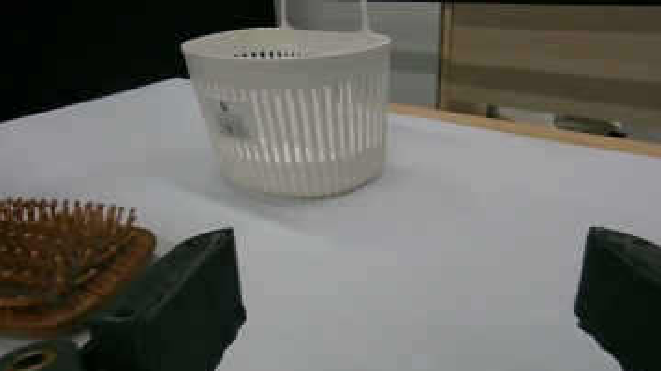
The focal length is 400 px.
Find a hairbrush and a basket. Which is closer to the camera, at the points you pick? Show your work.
Hairbrush: at (69, 251), depth ≈ 20.7 cm
Basket: at (292, 83), depth ≈ 24.6 cm
Depths: 20.7 < 24.6
Closer to the camera: hairbrush
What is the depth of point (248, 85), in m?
0.250
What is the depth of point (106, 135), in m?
0.429
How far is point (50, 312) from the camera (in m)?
0.185
